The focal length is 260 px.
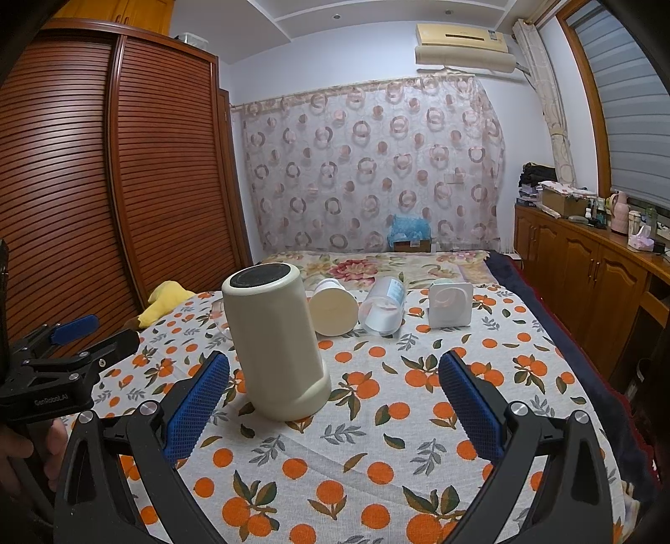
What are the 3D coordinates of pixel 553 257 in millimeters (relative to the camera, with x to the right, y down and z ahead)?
(1441, -162, 1224)

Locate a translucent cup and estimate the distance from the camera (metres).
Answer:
(383, 312), 0.344 metres

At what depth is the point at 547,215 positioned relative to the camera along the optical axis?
1264 mm

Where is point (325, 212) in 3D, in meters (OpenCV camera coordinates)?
(-0.070, -0.618, 2.225)

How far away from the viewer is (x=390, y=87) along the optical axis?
166.3 centimetres

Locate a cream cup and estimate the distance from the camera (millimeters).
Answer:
[332,308], 339 millimeters

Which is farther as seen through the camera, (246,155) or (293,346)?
(246,155)

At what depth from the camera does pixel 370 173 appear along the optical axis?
79.38 inches

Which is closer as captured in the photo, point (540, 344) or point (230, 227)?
point (540, 344)

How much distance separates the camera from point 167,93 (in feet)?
2.529

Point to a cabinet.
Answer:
[586, 268]

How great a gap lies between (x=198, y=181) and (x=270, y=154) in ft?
3.919

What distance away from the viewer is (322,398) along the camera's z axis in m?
0.232

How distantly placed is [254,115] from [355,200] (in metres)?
1.281

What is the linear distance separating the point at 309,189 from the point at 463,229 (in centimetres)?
138.1

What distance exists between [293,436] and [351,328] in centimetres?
17.6

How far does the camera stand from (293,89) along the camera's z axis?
72.51 inches

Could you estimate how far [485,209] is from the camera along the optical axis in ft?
6.006

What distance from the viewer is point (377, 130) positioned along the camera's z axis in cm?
185.5

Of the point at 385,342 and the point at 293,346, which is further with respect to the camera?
the point at 385,342
